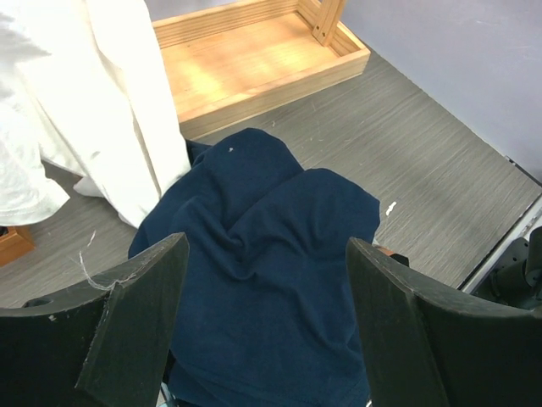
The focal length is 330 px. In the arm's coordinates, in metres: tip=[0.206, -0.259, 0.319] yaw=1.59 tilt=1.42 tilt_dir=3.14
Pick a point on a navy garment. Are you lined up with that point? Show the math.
Navy garment: pixel (266, 335)
Going straight down, the gripper lands at: (245, 310)
Error right in the picture ≈ 0.017 m
Error up in the picture ≈ -0.018 m
Picture right, in the arm's axes = (cos(yaw), sin(yaw)) = (cos(1.59), sin(1.59)) = (-0.019, 1.000)
Picture up, in the arm's axes = (-sin(yaw), cos(yaw)) = (-1.000, -0.019)
Move = error right × picture right + error up × picture up = 0.017 × (-0.019, 1.000) + (-0.018) × (-1.000, -0.019) = (0.018, 0.017) m
Target = tip + move = (0.206, -0.259) + (0.018, 0.017) = (0.224, -0.242) m
Distance to move = √(0.018² + 0.017²) = 0.025 m
Lined up (within 0.02 m)? 0.025 ≥ 0.02, so no
